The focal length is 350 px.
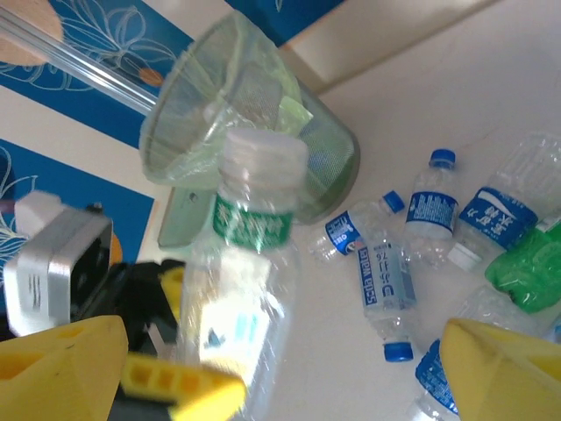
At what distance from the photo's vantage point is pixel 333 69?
722 mm

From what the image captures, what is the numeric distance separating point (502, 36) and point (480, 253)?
0.331 metres

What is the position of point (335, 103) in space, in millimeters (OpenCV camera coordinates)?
(116, -220, 705)

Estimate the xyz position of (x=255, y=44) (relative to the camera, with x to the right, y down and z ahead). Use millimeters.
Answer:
(-28, -200, 412)

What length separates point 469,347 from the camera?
8.1cm

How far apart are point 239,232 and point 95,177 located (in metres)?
0.768

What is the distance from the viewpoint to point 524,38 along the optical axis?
46.0 cm

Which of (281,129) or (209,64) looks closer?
(281,129)

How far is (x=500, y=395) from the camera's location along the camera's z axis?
0.070 metres

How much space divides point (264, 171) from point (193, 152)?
282 millimetres

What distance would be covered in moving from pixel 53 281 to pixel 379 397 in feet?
1.354

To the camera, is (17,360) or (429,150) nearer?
(17,360)

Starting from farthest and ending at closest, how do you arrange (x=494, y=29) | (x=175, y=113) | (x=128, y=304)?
(x=175, y=113), (x=494, y=29), (x=128, y=304)

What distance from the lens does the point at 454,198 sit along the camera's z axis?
41.7 centimetres

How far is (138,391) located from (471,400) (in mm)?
140

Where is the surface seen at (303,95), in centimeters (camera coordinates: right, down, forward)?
(3.6, -16.8, 50.1)

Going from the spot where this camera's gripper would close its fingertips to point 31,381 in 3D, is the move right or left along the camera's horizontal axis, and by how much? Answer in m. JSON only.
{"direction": "left", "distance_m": 0.045}

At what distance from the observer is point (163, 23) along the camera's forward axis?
675mm

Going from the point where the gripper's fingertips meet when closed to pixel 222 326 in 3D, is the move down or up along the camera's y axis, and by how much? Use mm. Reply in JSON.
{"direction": "down", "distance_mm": 23}

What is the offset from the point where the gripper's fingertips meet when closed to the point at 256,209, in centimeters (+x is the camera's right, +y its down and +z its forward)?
(-1.1, -3.4, 6.0)

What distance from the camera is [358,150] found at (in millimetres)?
600

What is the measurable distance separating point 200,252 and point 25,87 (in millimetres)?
799

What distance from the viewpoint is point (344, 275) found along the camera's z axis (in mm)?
533

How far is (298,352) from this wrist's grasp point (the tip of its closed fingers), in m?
0.491

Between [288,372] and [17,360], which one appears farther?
[288,372]

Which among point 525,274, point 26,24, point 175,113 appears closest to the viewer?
point 525,274

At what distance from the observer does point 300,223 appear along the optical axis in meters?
0.631
